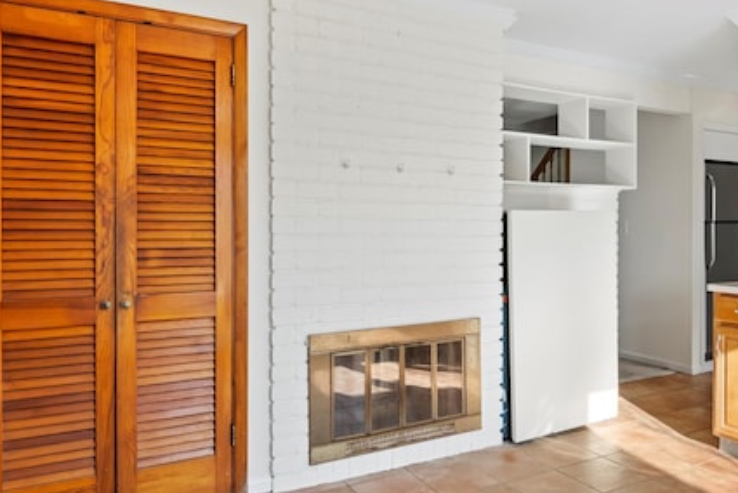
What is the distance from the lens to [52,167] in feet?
8.58

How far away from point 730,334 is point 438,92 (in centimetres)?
202

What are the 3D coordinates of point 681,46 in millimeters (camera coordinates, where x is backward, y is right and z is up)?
(-3979, 2101, 1350)

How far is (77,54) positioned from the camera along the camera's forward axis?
2.64 meters

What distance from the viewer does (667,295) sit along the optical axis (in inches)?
202

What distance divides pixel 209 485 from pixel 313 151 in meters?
1.58

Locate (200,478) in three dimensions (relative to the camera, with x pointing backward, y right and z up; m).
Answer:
(-2.87, -0.73, -1.02)

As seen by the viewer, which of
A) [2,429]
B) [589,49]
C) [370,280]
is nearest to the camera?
[2,429]

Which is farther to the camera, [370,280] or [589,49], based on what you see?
[589,49]

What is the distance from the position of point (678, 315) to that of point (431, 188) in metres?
2.99

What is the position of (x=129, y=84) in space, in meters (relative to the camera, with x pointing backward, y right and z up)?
(-2.71, -0.99, 0.68)

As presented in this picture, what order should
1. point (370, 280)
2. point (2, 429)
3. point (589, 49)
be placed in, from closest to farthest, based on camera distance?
point (2, 429)
point (370, 280)
point (589, 49)

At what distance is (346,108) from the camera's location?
3076mm

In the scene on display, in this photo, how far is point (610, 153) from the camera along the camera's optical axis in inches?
171

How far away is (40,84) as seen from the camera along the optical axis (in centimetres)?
259

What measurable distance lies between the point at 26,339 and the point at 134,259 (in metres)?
0.49

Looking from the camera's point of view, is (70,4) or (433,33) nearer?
(70,4)

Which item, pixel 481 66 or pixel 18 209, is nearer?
pixel 18 209

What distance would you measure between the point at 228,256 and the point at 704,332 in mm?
4081

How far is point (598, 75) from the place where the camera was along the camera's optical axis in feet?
14.4

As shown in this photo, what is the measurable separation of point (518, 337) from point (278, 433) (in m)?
1.45

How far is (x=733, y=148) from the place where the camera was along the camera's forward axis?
5192 millimetres

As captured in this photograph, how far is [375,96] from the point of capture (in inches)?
124
